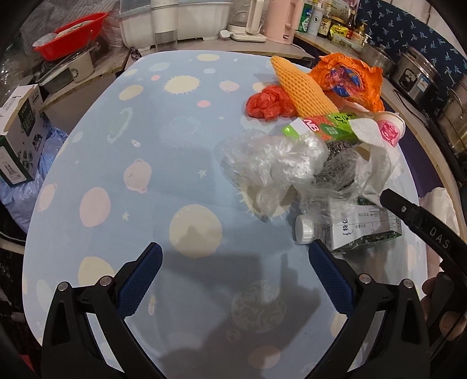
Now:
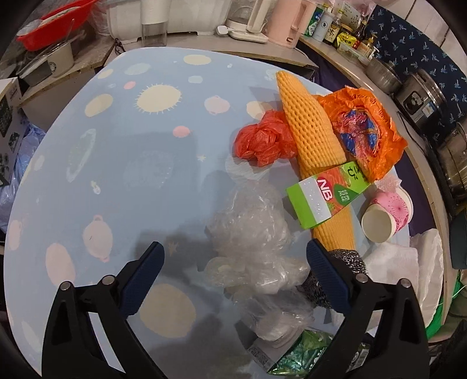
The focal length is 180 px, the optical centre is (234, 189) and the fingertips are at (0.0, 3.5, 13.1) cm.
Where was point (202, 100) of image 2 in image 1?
[217, 84]
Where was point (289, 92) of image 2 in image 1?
[281, 70]
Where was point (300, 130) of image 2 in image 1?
[294, 93]
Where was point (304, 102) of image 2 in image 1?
[295, 74]
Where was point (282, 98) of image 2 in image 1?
[277, 75]
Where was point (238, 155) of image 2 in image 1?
[249, 113]
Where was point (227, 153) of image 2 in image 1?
[240, 115]
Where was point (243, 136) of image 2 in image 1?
[251, 99]
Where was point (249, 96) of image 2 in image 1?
[254, 79]
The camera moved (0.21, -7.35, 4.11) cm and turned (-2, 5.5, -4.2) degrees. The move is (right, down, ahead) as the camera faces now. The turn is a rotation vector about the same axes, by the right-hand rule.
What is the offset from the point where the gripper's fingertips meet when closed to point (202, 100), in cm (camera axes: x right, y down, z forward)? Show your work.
In image 1: (217, 84)
Lens distortion: too large to triangulate
Depth ≈ 22.0 cm
Right of the camera ≈ -4.3 cm
Down from the camera ≈ -12.0 cm
From the fingertips = (right, down, depth) − fingertips = (-4.3, -12.0, 22.0) − (0.0, 3.5, 13.1) = (-4.3, -15.5, 8.9) cm
Between the fingers? no
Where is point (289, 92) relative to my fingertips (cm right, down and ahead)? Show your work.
In image 1: (281, 70)
Lens distortion: too large to triangulate
Depth ≈ 18.4 cm
Right of the camera ≈ 6.5 cm
Down from the camera ≈ -11.5 cm
From the fingertips = (right, down, depth) − fingertips = (6.5, -11.5, 18.4) − (0.0, 3.5, 13.1) = (6.5, -15.0, 5.3) cm
Between the fingers? no
